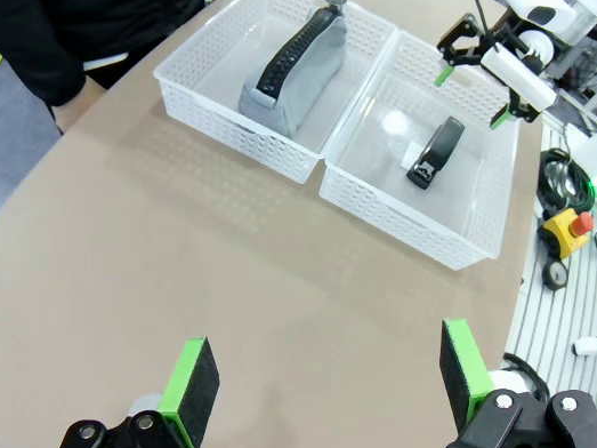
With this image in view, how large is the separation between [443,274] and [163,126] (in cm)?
38.5

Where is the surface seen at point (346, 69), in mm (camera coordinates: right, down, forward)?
(73, -232, 591)

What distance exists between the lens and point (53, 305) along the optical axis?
0.366 m

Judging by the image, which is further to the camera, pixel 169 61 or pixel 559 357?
pixel 559 357

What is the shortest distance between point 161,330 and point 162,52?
38.8 cm

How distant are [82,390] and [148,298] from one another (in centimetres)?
11.6

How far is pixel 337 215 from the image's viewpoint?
0.478m

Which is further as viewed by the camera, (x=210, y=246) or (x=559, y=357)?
(x=559, y=357)

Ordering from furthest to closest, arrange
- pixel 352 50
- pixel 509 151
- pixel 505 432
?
pixel 352 50
pixel 509 151
pixel 505 432

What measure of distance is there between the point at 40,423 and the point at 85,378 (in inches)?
2.71

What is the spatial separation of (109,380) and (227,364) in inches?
4.66

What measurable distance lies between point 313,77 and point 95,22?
350mm

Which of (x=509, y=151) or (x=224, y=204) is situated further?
(x=509, y=151)

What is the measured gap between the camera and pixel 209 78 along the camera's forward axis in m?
0.527

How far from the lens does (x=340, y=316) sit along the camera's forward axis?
428 mm

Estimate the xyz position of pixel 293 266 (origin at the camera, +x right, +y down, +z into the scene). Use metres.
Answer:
(-0.005, 0.046, 0.440)

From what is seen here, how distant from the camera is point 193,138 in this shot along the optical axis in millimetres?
483

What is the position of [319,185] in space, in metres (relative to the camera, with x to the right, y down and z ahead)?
(0.025, -0.045, 0.490)

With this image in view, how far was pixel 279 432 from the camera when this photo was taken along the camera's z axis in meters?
0.364

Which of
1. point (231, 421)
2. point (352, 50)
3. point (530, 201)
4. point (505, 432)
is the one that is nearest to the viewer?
point (505, 432)

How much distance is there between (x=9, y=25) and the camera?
0.385 meters

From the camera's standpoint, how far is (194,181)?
459 millimetres

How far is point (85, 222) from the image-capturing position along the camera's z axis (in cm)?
41.1
